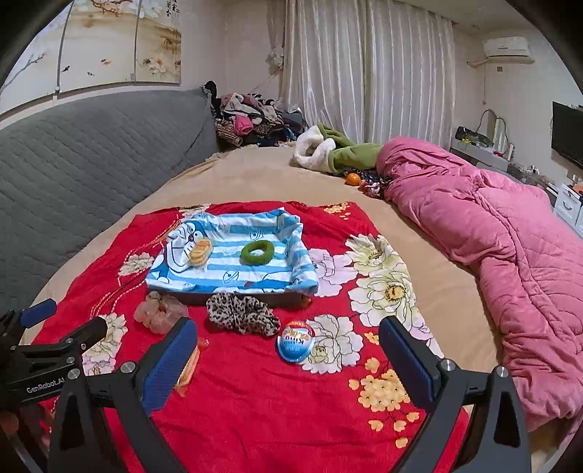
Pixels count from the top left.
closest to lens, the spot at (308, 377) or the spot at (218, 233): spot at (308, 377)
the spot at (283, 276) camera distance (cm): 44.9
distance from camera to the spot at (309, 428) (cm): 21.1
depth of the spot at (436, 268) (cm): 47.1
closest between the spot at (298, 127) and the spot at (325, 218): spot at (325, 218)
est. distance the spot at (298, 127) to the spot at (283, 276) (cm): 215.7
